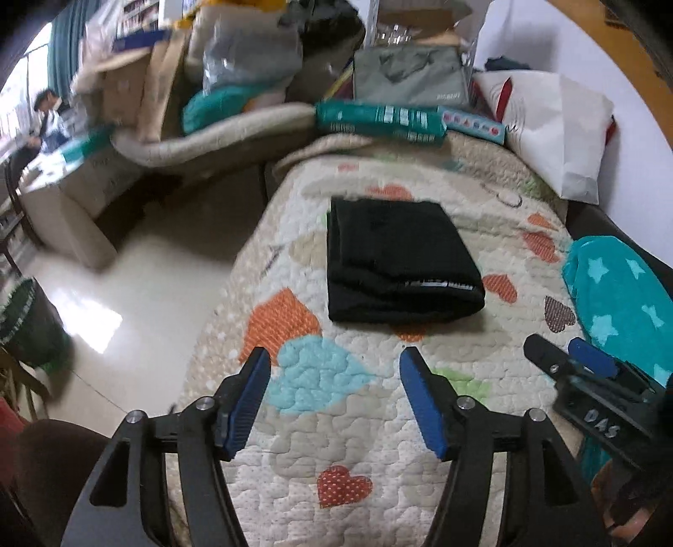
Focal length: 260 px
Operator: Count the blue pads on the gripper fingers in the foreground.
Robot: There are two blue pads on the gripper fingers in the foreground.
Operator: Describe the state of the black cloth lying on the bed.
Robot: Neatly folded
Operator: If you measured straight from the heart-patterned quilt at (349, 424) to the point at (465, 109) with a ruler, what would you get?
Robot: 84.0 centimetres.
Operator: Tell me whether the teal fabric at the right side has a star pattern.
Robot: Yes, the teal fabric at the right has stars on it.
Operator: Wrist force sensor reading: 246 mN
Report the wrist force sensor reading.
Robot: 246 mN
